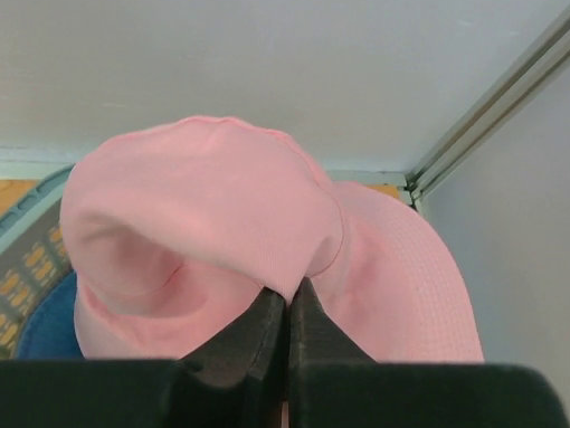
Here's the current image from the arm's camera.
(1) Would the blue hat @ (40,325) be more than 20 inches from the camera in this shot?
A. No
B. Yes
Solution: A. No
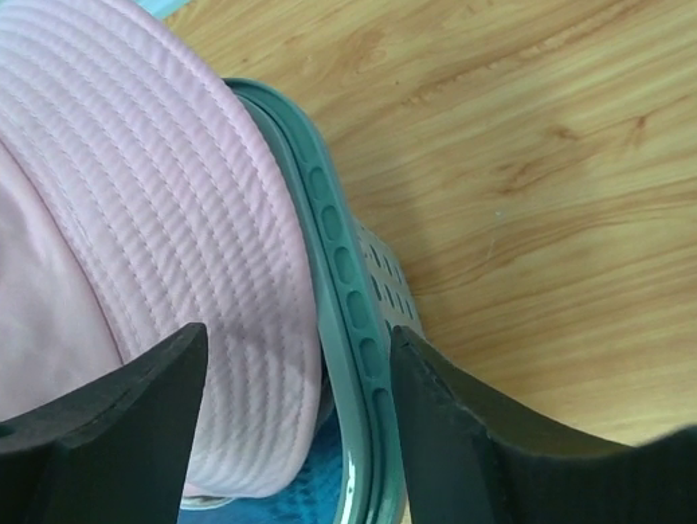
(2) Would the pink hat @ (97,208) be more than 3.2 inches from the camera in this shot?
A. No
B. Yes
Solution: B. Yes
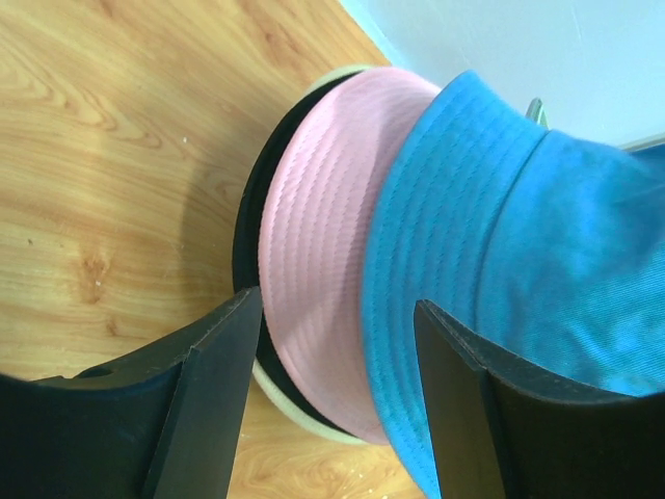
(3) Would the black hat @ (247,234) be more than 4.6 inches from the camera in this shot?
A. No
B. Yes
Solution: B. Yes
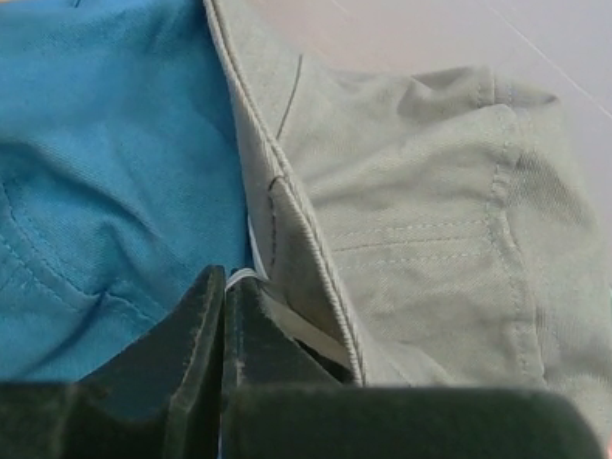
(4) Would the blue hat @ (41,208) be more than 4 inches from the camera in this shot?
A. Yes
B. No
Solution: A. Yes
